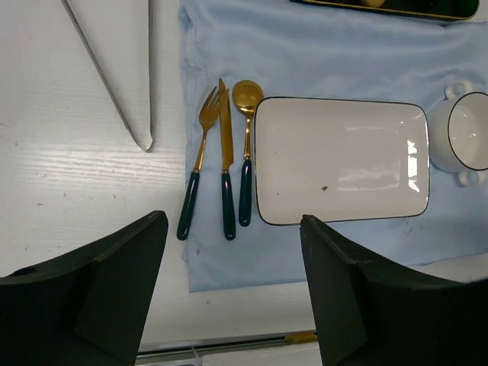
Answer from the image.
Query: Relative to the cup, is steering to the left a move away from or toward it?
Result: away from
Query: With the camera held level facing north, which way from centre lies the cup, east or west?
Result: east
